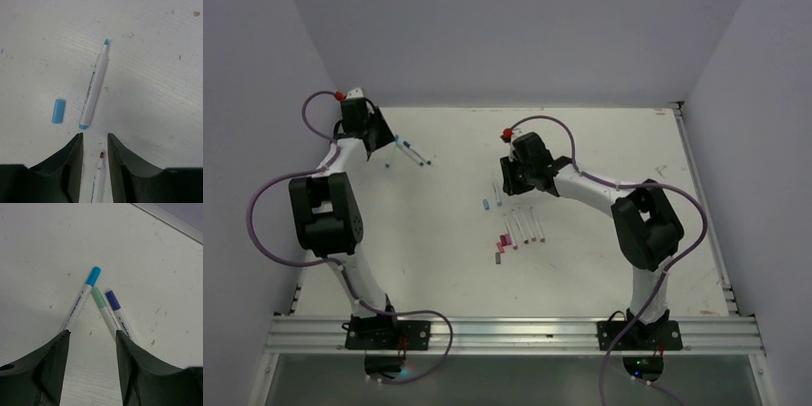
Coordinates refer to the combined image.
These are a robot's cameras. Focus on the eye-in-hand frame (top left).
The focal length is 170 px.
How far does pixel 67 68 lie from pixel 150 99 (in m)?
0.109

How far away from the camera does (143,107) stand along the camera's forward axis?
0.197m

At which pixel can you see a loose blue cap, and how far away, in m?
[58,111], 0.213 m

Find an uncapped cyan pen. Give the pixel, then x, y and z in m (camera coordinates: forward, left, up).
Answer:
(94, 90), at (0.206, 0.009, 0.013)

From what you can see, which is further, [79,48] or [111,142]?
[79,48]

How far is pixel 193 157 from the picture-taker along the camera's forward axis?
0.190 metres

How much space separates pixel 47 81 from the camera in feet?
0.719

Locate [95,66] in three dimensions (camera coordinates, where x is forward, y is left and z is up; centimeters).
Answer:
(20.2, 0.8, 4.2)

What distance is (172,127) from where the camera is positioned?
19.2 centimetres

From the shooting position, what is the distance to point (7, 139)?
0.239m

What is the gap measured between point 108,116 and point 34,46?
13.6cm

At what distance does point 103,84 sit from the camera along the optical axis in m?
0.205

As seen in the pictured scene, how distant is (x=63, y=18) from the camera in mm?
208

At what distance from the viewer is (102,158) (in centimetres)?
20.7

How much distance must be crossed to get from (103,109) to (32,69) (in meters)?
0.111

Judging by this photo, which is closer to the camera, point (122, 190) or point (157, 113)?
point (122, 190)

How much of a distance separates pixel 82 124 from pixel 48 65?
0.090 m

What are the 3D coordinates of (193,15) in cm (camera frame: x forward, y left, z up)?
(18.0, -9.8, 9.2)

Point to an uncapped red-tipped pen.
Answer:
[100, 169]

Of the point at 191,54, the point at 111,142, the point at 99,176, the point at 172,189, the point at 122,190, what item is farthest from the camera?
the point at 99,176
